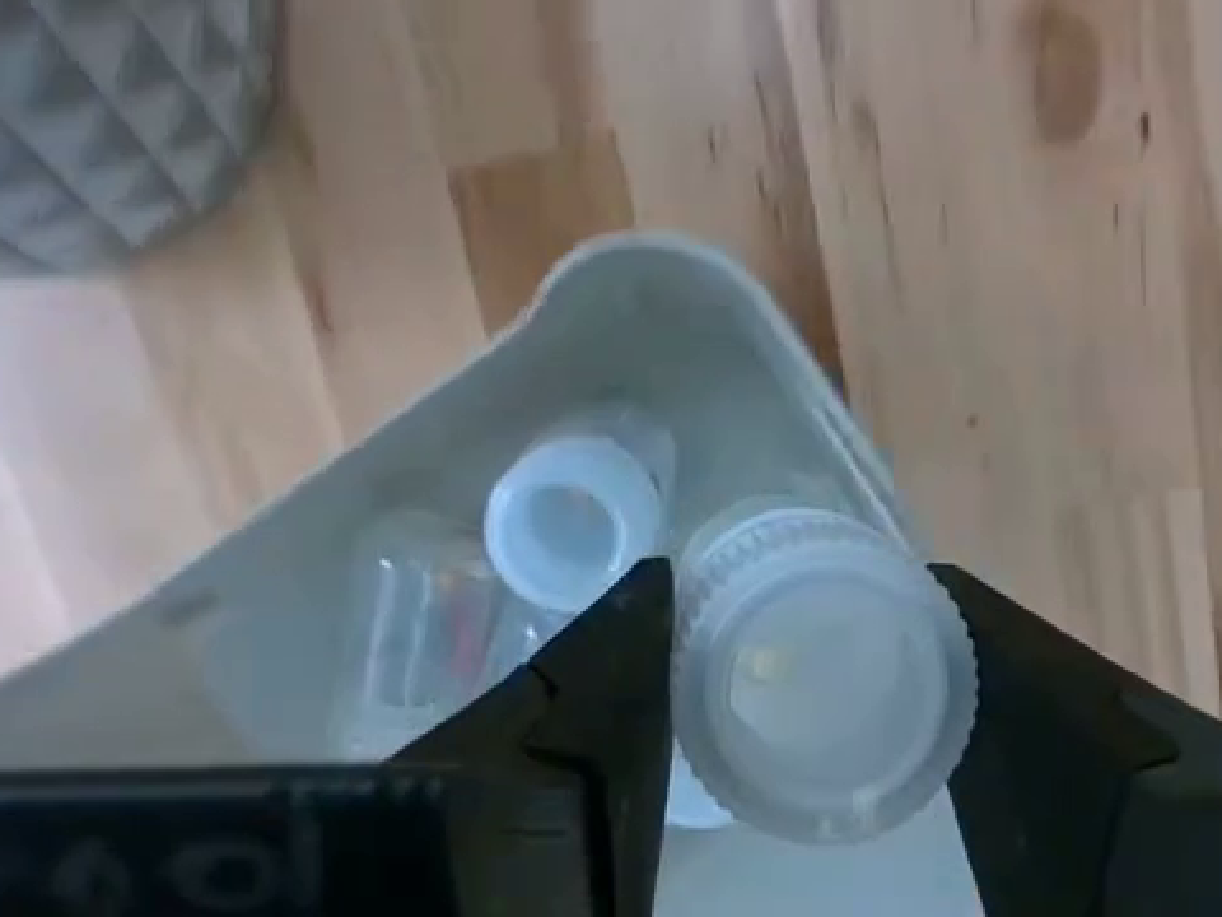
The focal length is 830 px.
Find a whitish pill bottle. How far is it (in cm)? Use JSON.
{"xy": [813, 668], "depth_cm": 8.6}
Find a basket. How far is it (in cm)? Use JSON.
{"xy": [678, 304], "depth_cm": 21.5}
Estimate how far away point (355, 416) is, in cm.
22.4
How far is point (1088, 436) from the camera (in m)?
0.219
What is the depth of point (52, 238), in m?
0.159
